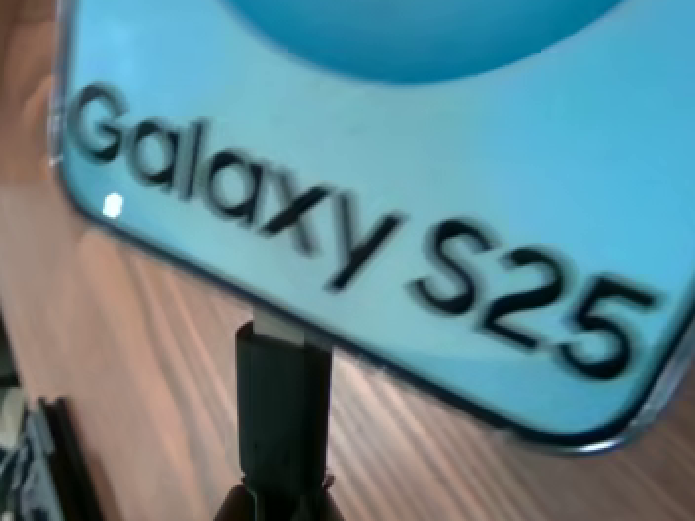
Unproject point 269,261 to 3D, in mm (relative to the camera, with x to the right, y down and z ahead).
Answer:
(-8, 0, 64)

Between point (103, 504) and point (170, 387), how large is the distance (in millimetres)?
105

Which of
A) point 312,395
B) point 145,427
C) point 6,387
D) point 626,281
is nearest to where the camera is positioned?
point 626,281

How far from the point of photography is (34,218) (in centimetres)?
51.8

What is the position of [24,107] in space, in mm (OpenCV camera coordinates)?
(-300, -142, 569)

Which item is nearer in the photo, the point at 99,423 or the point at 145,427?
the point at 145,427

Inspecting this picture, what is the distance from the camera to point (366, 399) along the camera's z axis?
0.233 meters

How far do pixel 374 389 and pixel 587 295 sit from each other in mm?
185

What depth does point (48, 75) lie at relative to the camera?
0.532m

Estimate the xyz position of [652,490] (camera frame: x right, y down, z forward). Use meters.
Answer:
(0.075, 0.057, 0.164)

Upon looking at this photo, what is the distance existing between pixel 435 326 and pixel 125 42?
0.142 feet

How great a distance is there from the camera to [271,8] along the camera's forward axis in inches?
2.30

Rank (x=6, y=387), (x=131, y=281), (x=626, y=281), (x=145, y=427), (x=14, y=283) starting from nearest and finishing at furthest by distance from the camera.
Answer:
(x=626, y=281) < (x=145, y=427) < (x=131, y=281) < (x=14, y=283) < (x=6, y=387)

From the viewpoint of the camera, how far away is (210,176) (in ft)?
0.214

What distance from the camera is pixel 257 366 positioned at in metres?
0.086

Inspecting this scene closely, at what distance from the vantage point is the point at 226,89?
0.204 ft

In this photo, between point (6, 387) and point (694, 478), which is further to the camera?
point (6, 387)

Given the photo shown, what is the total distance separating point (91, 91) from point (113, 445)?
34.5cm

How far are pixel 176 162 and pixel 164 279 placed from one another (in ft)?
0.965

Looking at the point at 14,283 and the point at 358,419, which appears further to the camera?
the point at 14,283

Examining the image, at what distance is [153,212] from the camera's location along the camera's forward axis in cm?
7.0

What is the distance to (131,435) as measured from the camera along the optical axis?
1.162ft
